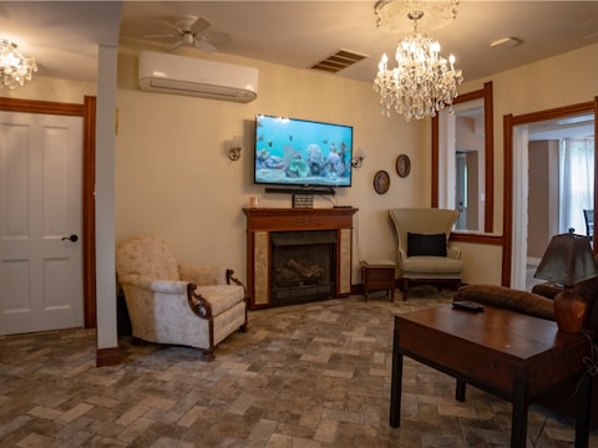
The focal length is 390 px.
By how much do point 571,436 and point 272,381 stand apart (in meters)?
1.65

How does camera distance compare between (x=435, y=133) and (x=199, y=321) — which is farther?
(x=435, y=133)

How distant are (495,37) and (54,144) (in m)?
4.37

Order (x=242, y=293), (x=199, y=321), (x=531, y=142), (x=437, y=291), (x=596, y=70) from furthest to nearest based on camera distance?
1. (x=531, y=142)
2. (x=437, y=291)
3. (x=596, y=70)
4. (x=242, y=293)
5. (x=199, y=321)

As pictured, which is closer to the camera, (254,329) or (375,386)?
(375,386)

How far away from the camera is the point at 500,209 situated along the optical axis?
5021mm

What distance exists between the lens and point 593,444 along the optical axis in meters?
1.98

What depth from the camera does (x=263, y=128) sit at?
4263 millimetres

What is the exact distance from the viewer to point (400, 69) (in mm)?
3203

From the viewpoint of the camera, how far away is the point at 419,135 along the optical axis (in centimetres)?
576

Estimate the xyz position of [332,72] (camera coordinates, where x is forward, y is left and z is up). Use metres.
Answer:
(4.87, -0.40, 1.90)

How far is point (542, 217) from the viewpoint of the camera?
783 cm

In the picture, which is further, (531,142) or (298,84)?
(531,142)

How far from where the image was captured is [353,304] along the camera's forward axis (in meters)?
4.66

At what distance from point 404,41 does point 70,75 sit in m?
2.86

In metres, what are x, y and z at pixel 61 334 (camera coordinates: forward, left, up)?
(3.35, 2.15, -1.00)

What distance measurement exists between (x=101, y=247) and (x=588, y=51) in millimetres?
5093

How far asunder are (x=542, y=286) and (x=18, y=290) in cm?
428

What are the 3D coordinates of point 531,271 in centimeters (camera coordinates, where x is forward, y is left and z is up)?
(701, -401, -83)

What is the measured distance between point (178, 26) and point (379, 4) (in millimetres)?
1654

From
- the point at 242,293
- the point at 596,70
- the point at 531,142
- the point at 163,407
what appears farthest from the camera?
the point at 531,142

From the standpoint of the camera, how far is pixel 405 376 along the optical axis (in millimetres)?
2746

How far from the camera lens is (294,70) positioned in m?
4.67
